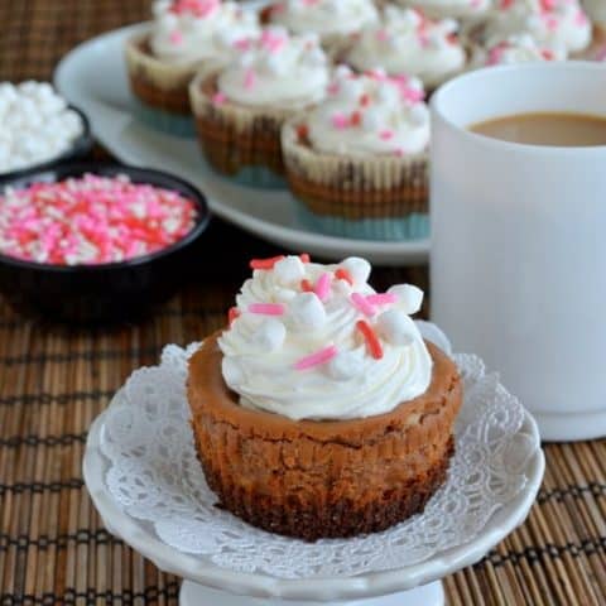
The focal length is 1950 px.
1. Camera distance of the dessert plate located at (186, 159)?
Roughly 844 millimetres.
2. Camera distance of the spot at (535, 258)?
Roughly 612 millimetres.
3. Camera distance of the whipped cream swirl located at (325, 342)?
Roughly 533 millimetres.
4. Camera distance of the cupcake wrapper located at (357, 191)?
Roughly 736 millimetres.
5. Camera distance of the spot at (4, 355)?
Roughly 703 millimetres.
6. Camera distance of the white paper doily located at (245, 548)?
Roughly 529 millimetres.
